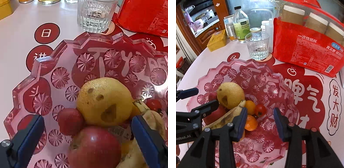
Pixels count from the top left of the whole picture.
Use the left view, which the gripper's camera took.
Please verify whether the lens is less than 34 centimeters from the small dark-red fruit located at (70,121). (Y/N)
Y
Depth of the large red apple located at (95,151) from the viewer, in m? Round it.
Close to 0.12 meters.
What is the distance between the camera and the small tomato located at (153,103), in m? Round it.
Its depth is about 0.18 meters.
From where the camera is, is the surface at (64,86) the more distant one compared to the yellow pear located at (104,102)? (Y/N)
Y
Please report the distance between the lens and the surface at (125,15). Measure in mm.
256 millimeters or so.
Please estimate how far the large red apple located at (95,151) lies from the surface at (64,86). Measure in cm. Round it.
10 centimeters or so.
